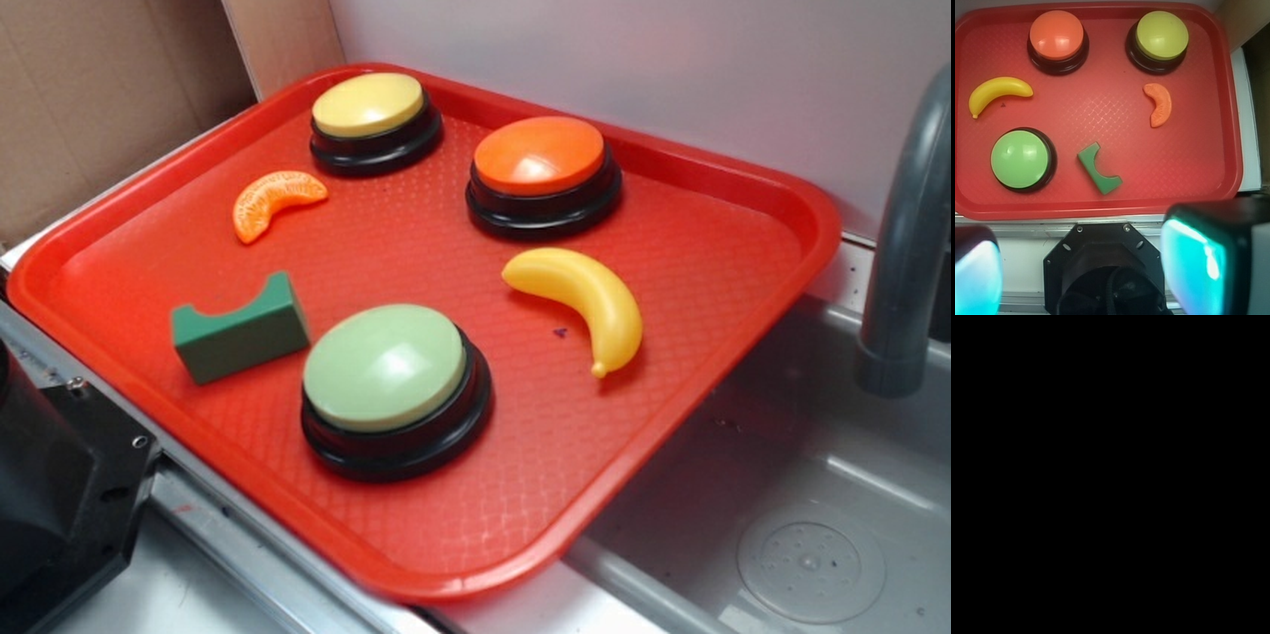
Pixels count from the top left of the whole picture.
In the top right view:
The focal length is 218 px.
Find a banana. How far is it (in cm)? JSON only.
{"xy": [997, 92], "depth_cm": 27.7}
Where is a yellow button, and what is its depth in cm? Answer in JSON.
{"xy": [1161, 37], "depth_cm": 27.4}
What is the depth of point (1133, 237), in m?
0.269
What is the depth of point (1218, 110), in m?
0.302
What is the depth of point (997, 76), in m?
0.296
